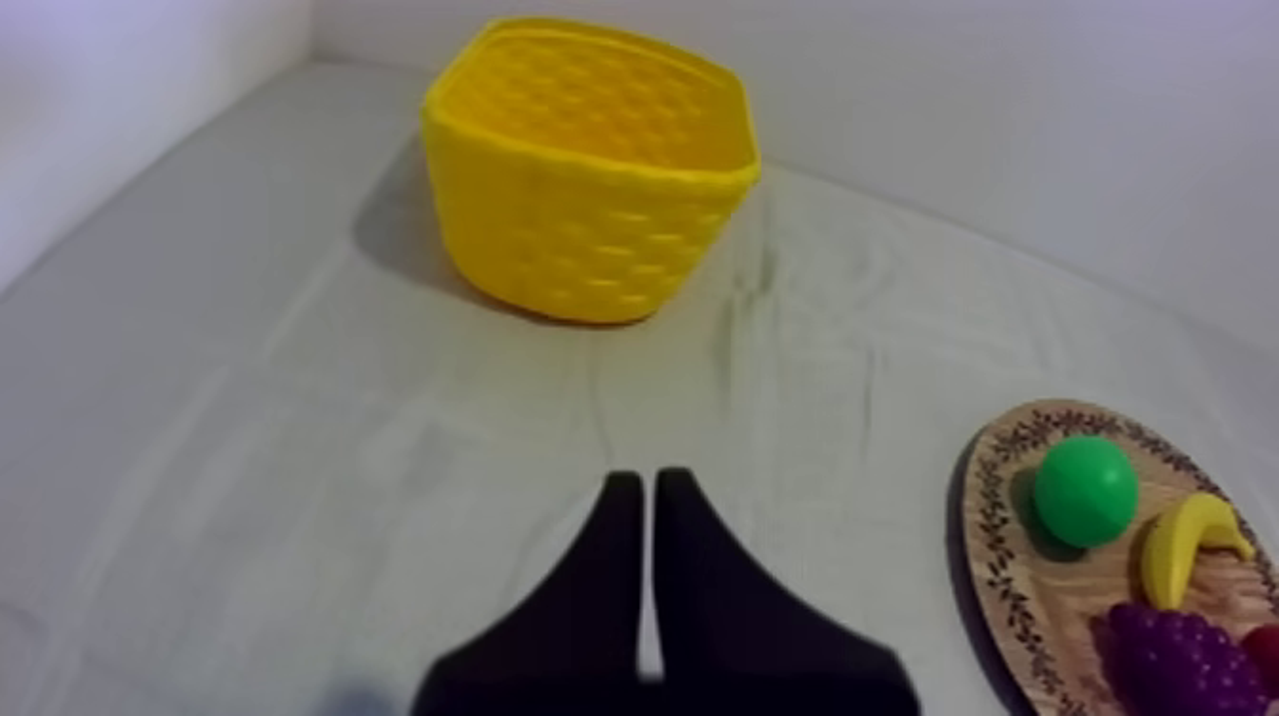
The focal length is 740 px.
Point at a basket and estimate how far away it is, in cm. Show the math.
Position in the image: (552, 219)
Edges: (422, 128), (729, 213)
Span in the image = √((729 − 422)² + (213 − 128)²) = 319 px
True span ≈ 17.3 cm
Depth = focal length × true span ÷ span in the image = 740 × 17.3 ÷ 319 = 40.1 cm
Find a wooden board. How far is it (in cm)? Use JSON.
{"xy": [1049, 585], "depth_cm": 36.3}
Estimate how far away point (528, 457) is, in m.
0.364
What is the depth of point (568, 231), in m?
0.385
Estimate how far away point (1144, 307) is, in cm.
68.8
